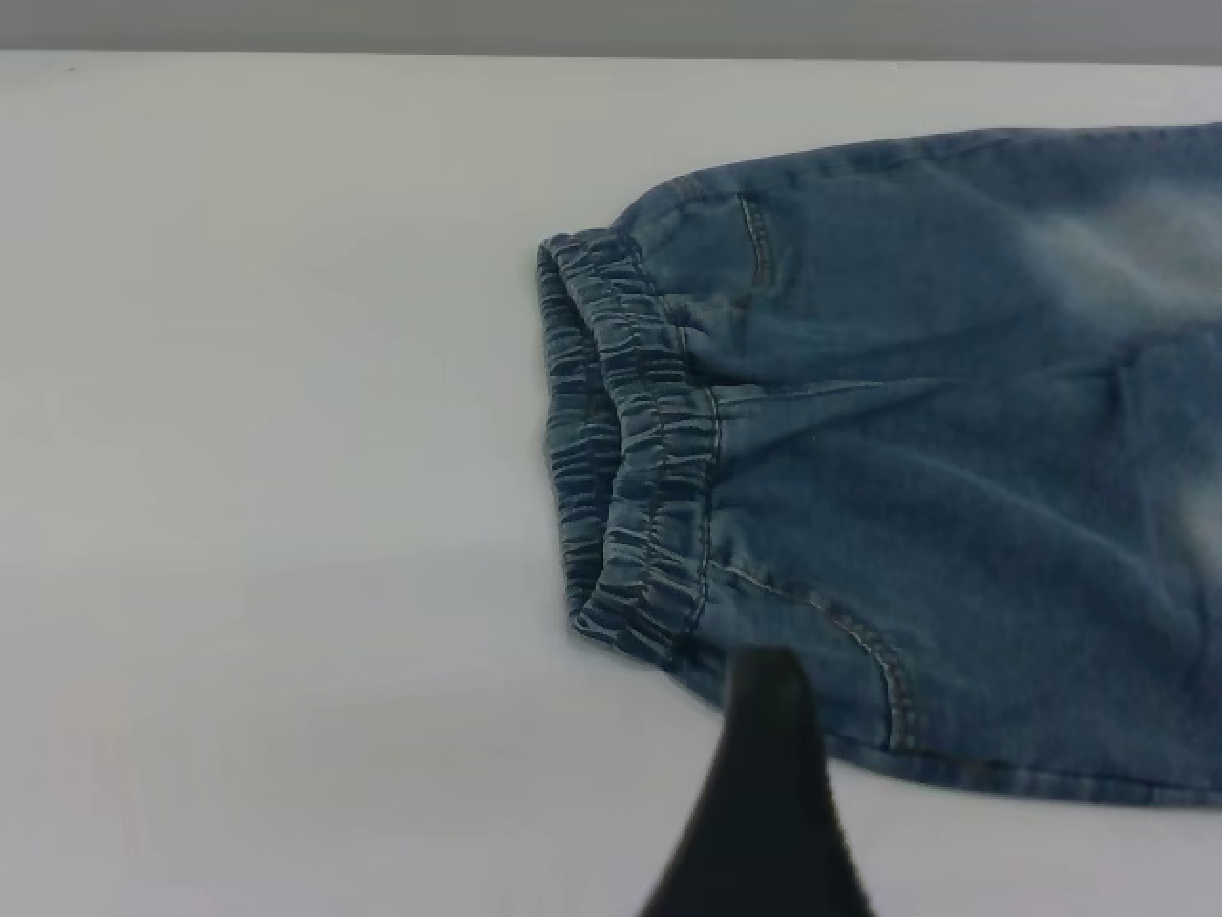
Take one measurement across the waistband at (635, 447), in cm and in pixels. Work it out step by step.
Physical size ≈ 7.5 cm
Edges: (549, 452), (716, 443)
Size in pixels = √((716 - 549)² + (452 - 443)²) = 167 px
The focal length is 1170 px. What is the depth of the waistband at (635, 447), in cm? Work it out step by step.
Depth = focal length · physical size / size in pixels = 1170 · 7.5 / 167 = 52.5 cm
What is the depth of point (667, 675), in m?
0.463
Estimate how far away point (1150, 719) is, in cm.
45.3
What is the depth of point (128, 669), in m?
0.454
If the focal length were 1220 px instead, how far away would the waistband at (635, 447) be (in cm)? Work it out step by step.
Depth = focal length · physical size / size in pixels = 1220 · 7.5 / 167 = 54.8 cm
